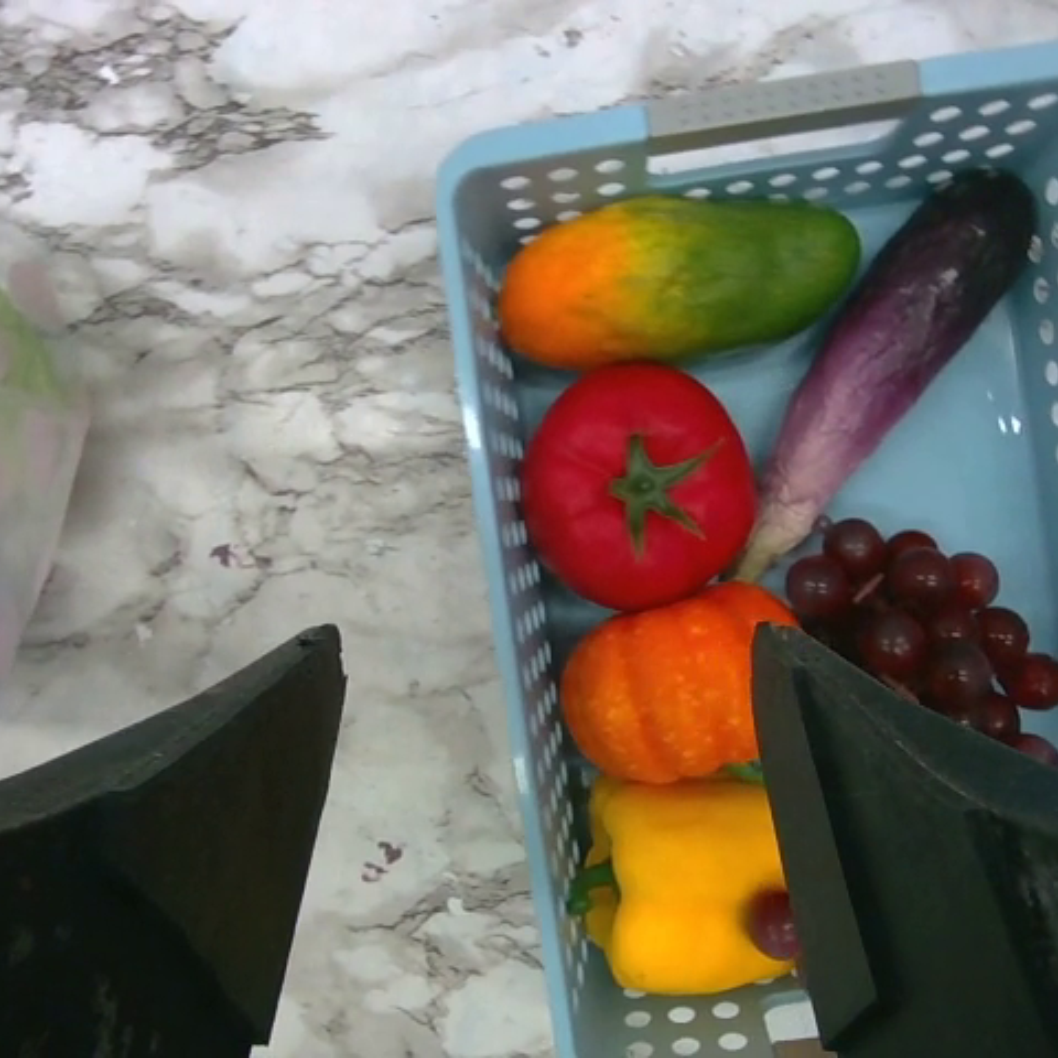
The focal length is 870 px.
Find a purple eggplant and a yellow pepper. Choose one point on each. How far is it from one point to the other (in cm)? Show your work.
Purple eggplant: pixel (946, 265), depth: about 28.4 cm
Yellow pepper: pixel (682, 854), depth: about 26.7 cm
Offset across the image: about 20.8 cm
Depth offset = 28.4 - 26.7 = 1.7 cm
Distance = sqrt(offset across the image^2 + depth offset^2) = sqrt(20.8^2 + 1.7^2) = 20.9 cm
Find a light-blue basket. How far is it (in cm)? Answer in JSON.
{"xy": [1050, 457], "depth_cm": 31.3}
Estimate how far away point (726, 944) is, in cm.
26.7
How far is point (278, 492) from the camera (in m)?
0.342
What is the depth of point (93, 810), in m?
0.073
